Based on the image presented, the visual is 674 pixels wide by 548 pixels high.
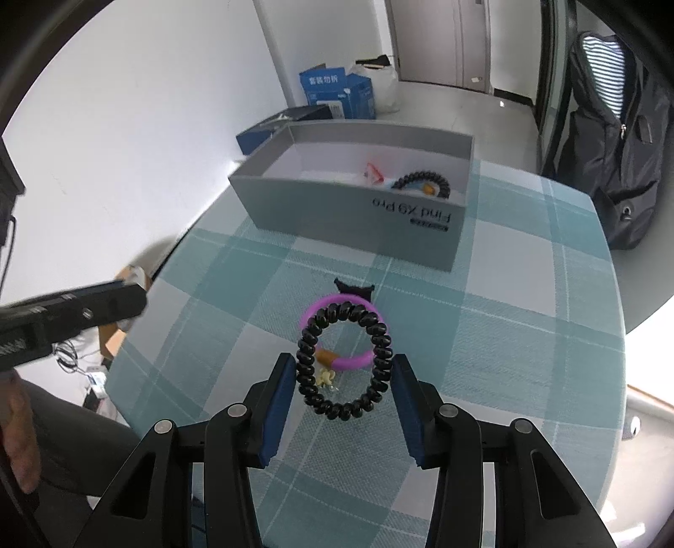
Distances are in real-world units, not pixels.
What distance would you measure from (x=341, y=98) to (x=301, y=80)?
24.6 cm

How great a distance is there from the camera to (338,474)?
0.404ft

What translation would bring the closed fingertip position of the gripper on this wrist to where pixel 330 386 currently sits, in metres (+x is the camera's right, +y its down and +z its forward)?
(-0.009, 0.020, 0.019)

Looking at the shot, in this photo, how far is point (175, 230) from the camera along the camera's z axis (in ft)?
2.710

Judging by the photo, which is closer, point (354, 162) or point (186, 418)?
point (186, 418)

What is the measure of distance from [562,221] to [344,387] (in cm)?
24.5

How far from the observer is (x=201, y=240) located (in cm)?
24.6

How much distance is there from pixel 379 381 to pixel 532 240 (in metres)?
0.176

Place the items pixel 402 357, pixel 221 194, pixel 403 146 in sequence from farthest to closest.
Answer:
1. pixel 221 194
2. pixel 403 146
3. pixel 402 357

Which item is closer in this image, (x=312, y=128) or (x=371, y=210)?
(x=371, y=210)

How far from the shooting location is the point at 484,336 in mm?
148

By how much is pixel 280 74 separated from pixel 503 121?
1330mm

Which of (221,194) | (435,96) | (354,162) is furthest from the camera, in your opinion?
(435,96)

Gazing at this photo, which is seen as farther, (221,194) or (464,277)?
(221,194)

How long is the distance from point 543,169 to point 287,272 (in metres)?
1.015

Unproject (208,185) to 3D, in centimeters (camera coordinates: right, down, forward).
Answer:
(-54.8, -43.3, 88.3)

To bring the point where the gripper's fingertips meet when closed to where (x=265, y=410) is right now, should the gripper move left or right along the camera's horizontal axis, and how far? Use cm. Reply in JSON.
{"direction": "left", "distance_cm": 2.7}

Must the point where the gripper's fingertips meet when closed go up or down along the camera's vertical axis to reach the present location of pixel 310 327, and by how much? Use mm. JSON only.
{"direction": "up", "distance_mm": 20}

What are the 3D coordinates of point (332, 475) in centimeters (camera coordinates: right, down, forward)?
(-0.7, 10.6, 12.3)

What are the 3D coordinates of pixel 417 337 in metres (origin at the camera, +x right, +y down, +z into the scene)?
(0.046, 0.029, 0.158)

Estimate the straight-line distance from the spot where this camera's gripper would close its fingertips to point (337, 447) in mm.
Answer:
53

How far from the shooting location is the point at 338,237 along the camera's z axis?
198 millimetres

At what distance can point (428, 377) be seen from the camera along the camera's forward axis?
0.144 m

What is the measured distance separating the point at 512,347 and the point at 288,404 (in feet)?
0.452

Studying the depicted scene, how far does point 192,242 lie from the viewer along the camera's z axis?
248mm

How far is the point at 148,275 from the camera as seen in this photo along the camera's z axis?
0.775 m

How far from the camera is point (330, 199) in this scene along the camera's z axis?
0.532 feet
